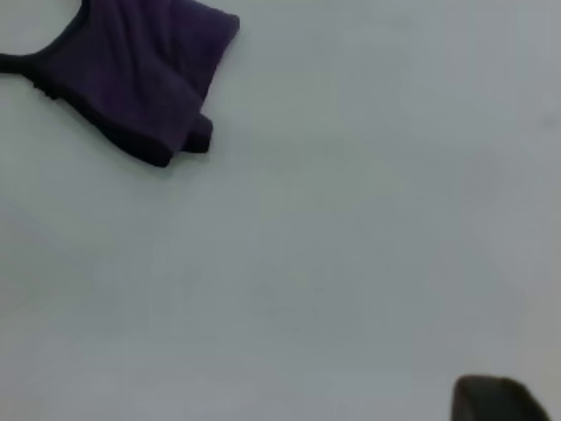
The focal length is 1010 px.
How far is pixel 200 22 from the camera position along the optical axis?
0.576m

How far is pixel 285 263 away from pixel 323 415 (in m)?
0.079

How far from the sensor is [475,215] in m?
0.545

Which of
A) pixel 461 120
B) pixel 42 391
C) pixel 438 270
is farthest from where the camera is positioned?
pixel 461 120

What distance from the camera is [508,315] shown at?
1.704 feet

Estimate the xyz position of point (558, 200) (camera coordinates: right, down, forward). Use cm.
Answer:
(14.6, -0.6, 55.5)

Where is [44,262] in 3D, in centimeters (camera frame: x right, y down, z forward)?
(-11.9, 2.6, 50.5)

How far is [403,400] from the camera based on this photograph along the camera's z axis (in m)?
0.491

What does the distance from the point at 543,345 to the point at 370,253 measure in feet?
0.306

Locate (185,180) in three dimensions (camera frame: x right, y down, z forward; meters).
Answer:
(-0.050, -0.016, 0.537)

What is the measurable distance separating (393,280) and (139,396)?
5.56 inches

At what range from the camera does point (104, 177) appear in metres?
0.532

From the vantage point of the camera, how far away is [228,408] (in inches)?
18.89

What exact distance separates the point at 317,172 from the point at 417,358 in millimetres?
112

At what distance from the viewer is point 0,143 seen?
21.07 inches

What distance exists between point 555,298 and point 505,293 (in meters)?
0.025

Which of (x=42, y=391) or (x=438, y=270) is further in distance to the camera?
(x=438, y=270)

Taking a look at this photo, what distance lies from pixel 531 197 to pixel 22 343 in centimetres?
27.6

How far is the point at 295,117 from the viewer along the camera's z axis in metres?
0.564

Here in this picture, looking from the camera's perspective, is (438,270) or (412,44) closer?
(438,270)

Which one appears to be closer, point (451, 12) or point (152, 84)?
point (152, 84)

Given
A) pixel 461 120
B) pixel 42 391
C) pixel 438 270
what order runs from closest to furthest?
pixel 42 391
pixel 438 270
pixel 461 120

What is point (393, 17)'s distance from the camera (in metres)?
0.605
